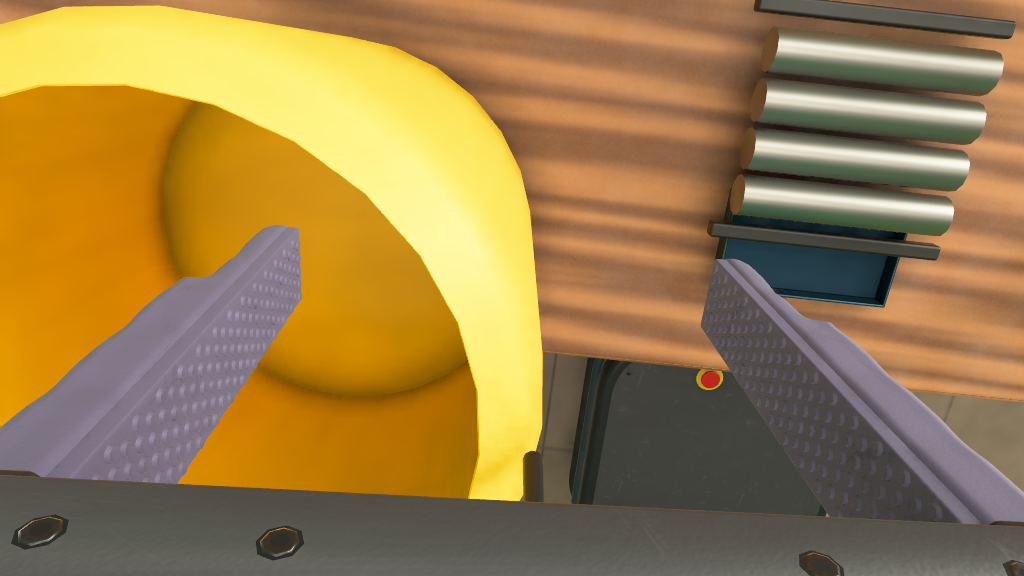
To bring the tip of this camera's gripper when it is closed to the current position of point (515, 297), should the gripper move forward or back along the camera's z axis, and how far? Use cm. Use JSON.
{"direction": "forward", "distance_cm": 10.1}

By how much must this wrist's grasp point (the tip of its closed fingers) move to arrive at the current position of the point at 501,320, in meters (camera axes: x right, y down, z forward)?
(-0.003, 0.018, 0.093)

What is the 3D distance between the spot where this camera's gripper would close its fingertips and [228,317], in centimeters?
8.8

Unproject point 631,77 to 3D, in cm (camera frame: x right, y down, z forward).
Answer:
(10.7, -18.8, 58.9)

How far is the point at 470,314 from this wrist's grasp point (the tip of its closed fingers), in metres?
0.09

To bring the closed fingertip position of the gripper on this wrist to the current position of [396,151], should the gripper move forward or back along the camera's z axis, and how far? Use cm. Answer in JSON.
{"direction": "forward", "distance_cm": 6.9}

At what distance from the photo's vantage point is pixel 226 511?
72 mm

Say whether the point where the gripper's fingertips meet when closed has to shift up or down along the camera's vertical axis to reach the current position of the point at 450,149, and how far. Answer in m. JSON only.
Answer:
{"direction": "up", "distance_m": 0.064}

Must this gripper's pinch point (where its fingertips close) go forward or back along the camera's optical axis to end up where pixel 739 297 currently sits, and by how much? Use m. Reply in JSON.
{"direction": "back", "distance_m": 0.022}

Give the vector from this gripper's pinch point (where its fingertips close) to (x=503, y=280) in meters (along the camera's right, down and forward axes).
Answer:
(-0.003, 0.000, 0.095)

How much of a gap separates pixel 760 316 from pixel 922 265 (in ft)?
1.89

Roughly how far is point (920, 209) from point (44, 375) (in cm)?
70.3

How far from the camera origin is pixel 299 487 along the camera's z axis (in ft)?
1.81

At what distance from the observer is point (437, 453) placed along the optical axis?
0.54m

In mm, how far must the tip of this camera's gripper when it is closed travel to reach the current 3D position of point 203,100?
151

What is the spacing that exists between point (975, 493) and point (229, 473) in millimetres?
554

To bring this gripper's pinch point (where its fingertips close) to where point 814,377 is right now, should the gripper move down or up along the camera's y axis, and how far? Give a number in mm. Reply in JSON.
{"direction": "down", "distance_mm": 22}

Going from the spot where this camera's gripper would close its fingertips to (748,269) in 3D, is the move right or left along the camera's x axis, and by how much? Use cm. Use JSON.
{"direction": "right", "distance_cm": 7.3}

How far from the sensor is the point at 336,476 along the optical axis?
567 mm

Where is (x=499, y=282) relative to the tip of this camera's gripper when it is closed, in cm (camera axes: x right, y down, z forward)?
(-0.4, 0.0, 9.2)
